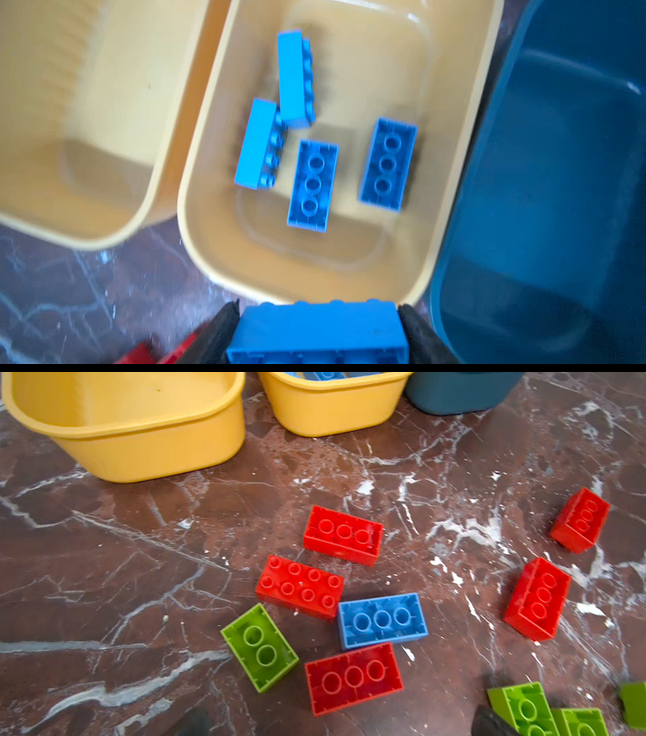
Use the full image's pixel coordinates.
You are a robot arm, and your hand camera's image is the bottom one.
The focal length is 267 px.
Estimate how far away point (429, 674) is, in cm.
21.4
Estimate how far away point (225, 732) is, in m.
0.181
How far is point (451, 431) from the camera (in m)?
0.327
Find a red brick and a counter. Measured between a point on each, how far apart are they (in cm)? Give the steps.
Red brick: at (354, 679), depth ~ 18.9 cm
Counter: at (84, 581), depth ~ 20.6 cm
Difference across the image ~ 21.8 cm
Depth difference = 20.6 - 18.9 = 1.7 cm
Distance = sqrt(difference across the image**2 + depth difference**2) = sqrt(21.8**2 + 1.7**2) = 21.9 cm
